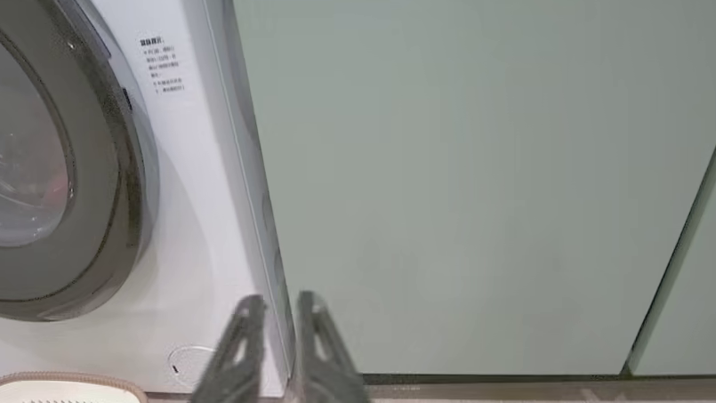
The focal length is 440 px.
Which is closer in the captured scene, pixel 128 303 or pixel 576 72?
pixel 576 72

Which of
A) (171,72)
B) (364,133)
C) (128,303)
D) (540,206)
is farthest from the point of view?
(128,303)

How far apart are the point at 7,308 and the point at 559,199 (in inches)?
26.06

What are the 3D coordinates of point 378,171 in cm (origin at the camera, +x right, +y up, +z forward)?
(1.8, 2.9, 43.9)

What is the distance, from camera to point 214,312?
0.528 meters

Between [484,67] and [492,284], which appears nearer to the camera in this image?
[484,67]

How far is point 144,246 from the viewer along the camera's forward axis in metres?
0.455

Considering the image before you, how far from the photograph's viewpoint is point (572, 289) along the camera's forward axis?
522 millimetres

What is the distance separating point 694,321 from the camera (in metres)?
0.552

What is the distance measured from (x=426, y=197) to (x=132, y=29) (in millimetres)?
313

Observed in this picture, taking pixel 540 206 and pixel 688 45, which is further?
pixel 540 206

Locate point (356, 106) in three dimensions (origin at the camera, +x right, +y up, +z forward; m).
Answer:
(-0.004, 0.085, 0.406)

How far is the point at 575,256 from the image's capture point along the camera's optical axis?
50.0 cm

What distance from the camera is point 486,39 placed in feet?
1.263

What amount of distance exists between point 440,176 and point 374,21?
157 mm

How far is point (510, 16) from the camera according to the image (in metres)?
0.378

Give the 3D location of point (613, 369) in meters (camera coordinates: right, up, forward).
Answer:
(0.318, -0.213, 0.592)

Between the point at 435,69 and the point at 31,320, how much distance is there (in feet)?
1.870

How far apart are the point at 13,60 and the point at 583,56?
1.671 feet

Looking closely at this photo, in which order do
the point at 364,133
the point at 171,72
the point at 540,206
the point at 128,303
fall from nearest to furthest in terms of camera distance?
1. the point at 171,72
2. the point at 364,133
3. the point at 540,206
4. the point at 128,303

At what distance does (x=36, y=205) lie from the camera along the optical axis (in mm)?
470

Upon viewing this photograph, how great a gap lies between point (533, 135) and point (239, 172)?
278mm

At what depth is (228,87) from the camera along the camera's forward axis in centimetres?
40.1
